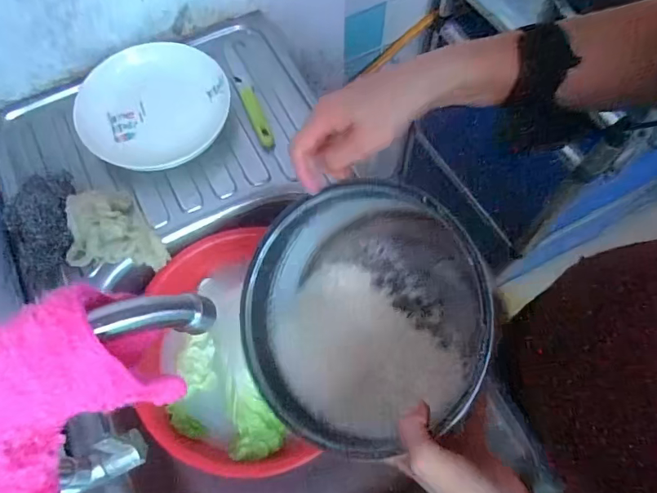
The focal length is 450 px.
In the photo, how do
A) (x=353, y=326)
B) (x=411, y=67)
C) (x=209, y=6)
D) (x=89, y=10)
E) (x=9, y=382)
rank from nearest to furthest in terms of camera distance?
(x=9, y=382)
(x=411, y=67)
(x=353, y=326)
(x=89, y=10)
(x=209, y=6)

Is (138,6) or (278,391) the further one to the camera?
(138,6)

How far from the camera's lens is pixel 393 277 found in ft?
1.615

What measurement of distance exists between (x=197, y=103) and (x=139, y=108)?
0.257 feet

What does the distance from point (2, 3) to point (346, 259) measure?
49.7 centimetres

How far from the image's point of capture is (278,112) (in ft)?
2.045

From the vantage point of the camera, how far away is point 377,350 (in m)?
0.467

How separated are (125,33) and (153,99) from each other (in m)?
0.097

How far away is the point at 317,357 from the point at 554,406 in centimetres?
24.5

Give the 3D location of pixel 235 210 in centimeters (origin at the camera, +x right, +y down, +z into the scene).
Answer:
(-12.1, -4.7, 58.4)

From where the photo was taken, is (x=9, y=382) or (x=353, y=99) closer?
(x=9, y=382)

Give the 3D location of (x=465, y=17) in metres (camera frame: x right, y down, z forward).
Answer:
(0.250, -0.418, 0.849)

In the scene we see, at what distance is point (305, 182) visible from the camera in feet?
1.312

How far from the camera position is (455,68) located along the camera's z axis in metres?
0.333

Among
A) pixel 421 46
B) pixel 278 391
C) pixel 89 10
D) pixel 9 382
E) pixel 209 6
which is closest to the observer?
pixel 9 382

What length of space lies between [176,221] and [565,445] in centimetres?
49.1

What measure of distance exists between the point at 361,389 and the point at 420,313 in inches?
3.86

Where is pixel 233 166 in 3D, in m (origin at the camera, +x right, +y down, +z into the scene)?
(-0.123, -0.103, 0.587)

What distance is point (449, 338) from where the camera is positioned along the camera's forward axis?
45.5 centimetres

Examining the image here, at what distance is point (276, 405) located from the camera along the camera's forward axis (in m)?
0.405

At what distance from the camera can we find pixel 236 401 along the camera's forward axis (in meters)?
0.541

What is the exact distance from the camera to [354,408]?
0.443 meters
